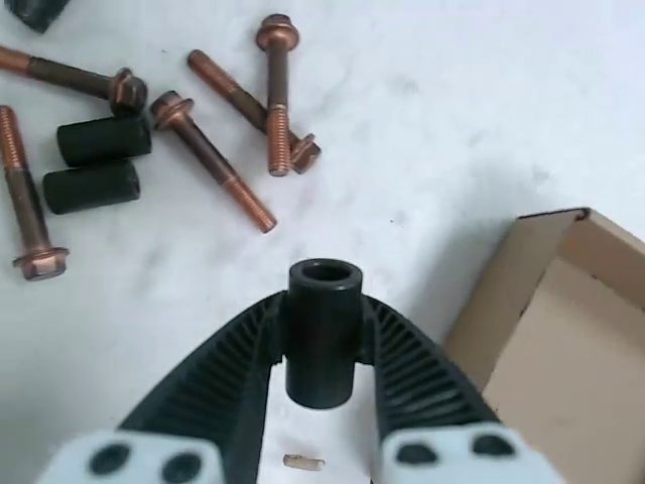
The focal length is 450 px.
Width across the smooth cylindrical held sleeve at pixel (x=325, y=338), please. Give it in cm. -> 2.0 cm
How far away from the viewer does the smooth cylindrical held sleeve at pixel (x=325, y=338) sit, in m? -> 0.117 m
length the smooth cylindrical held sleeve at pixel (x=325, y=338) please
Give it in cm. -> 4.1 cm
